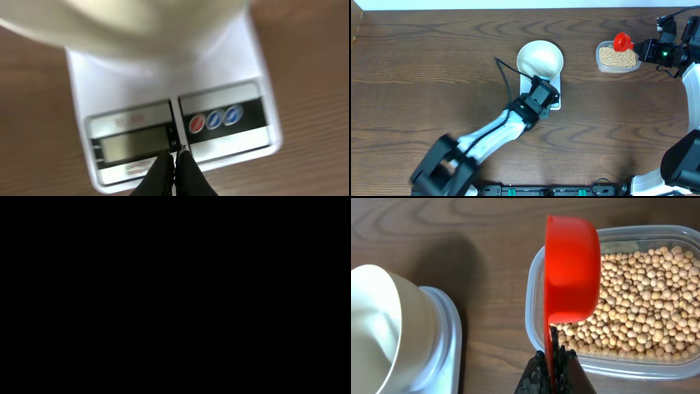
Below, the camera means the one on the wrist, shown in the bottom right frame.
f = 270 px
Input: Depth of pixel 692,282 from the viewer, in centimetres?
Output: 19.9 cm.
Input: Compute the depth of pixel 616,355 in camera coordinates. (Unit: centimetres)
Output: 21.8 cm.
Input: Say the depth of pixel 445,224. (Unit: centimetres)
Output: 43.3 cm.
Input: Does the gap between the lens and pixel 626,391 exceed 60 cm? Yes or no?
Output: No.
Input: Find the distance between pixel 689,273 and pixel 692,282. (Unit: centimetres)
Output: 0.7 cm.
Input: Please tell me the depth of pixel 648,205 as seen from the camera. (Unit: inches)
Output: 10.9 in.
